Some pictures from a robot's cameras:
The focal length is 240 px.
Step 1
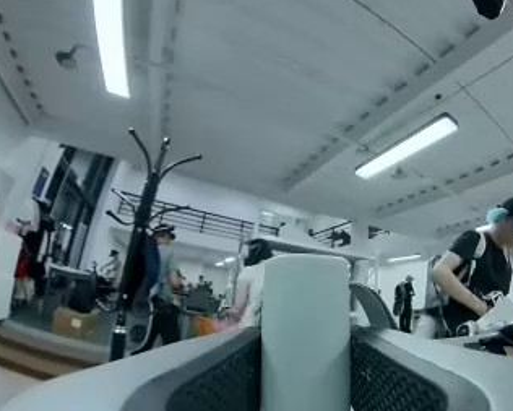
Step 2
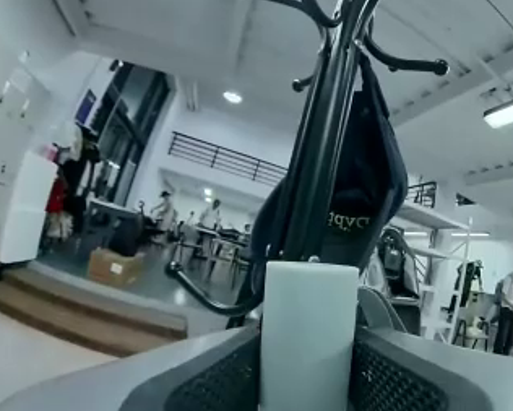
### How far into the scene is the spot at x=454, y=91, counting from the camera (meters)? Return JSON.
{"value_m": 1.66}

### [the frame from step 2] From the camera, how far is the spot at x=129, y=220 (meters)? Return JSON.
{"value_m": 2.94}

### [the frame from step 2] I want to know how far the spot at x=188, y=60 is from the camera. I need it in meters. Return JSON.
{"value_m": 2.47}

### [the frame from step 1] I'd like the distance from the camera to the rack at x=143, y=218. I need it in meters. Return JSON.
{"value_m": 0.92}

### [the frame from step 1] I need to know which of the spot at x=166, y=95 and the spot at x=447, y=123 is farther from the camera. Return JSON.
{"value": "spot at x=166, y=95"}

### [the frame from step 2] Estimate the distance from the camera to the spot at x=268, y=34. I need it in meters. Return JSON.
{"value_m": 2.01}

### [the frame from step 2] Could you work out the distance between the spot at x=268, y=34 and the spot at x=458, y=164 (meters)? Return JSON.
{"value_m": 3.21}

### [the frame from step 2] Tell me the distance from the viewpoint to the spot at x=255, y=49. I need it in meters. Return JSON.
{"value_m": 2.26}

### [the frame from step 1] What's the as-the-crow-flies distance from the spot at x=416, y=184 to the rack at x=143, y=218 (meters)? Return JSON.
{"value_m": 3.57}

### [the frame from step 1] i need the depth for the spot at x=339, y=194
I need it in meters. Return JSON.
{"value_m": 3.89}

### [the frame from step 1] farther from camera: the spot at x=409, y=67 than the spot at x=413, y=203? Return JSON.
{"value": false}

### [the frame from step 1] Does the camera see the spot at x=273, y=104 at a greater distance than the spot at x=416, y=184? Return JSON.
{"value": false}

